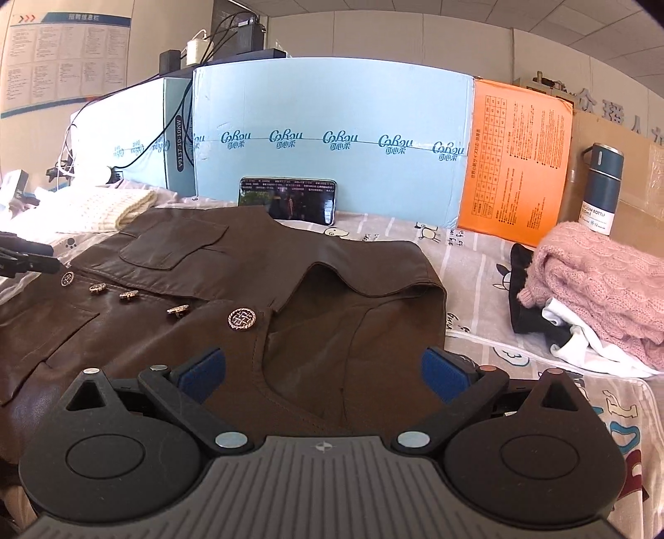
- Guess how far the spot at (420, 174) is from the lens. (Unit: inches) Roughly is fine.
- Roughly 18 in.
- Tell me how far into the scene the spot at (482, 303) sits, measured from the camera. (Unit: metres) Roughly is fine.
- Around 0.29 m.
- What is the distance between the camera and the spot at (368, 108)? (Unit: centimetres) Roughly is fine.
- The spot at (368, 108) sits about 43 cm away.
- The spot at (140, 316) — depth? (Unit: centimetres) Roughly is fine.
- 23 cm, roughly.
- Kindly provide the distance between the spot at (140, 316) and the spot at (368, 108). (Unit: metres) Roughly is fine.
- Best guess: 0.42 m.
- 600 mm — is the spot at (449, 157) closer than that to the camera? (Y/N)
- Y.
